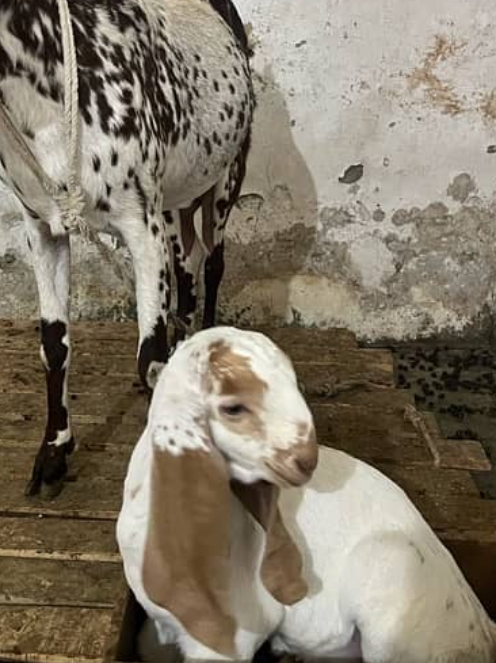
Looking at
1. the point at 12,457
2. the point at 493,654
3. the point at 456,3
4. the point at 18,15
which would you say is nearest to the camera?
the point at 493,654

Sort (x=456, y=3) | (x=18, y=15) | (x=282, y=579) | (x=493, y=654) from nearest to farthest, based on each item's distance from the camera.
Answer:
(x=282, y=579)
(x=493, y=654)
(x=18, y=15)
(x=456, y=3)

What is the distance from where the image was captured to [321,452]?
119 centimetres

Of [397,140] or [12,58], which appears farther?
[397,140]

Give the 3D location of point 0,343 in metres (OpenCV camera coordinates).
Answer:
(-0.81, 0.04, 2.66)

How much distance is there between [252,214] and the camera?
3.08m

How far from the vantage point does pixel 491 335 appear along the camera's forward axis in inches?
127

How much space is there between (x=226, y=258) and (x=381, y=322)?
25.7 inches

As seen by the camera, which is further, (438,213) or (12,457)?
(438,213)

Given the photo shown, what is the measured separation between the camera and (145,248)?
1648 millimetres

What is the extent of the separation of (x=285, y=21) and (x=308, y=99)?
11.1 inches

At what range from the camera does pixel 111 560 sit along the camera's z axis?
158cm

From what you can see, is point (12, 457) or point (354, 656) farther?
point (12, 457)

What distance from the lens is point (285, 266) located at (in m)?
3.15

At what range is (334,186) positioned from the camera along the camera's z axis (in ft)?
10.0

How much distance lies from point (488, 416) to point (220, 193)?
3.79ft

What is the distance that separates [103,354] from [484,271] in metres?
1.49

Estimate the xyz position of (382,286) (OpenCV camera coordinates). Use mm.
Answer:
(515, -173, 3183)

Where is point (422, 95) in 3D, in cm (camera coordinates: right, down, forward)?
(62, -84, 294)

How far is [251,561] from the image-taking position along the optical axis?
107 cm

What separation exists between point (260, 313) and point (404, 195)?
0.70m

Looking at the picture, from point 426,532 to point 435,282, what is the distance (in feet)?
6.98

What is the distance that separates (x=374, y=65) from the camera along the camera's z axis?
115 inches
